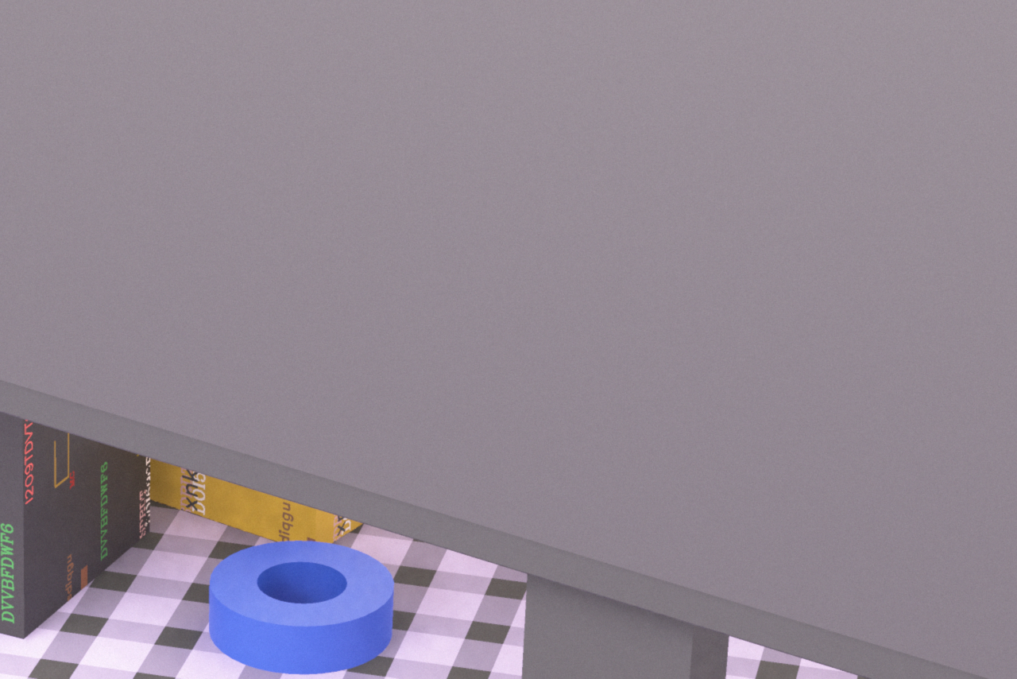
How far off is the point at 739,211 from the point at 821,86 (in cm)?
4.5

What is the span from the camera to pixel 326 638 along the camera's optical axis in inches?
48.78

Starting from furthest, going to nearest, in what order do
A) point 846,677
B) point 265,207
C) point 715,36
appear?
point 846,677
point 265,207
point 715,36

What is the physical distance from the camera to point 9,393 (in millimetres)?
1115

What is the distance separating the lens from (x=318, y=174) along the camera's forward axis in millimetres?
1026

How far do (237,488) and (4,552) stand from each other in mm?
119

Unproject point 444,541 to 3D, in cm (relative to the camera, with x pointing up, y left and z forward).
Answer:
(-5.9, 1.9, 104.7)

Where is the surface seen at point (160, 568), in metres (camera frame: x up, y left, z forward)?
(-0.084, 0.128, 1.311)

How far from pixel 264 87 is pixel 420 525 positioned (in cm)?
13.7

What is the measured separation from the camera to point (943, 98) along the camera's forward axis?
3.006 ft

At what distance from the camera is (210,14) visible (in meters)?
1.03

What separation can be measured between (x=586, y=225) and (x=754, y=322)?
55 millimetres

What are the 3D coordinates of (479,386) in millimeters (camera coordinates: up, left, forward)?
(-14, 8, 1021)

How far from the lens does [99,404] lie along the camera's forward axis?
1097 mm

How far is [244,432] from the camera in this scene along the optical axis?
107.1 cm

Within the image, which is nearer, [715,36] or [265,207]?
[715,36]

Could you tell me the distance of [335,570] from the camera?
4.185 feet

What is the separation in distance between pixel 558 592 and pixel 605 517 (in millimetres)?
40

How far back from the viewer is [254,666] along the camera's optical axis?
124.5 centimetres

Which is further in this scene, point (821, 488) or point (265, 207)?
point (265, 207)

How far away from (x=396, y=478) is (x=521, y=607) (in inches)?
10.15

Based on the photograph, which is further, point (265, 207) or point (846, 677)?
point (846, 677)

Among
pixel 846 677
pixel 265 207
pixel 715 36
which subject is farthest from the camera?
pixel 846 677
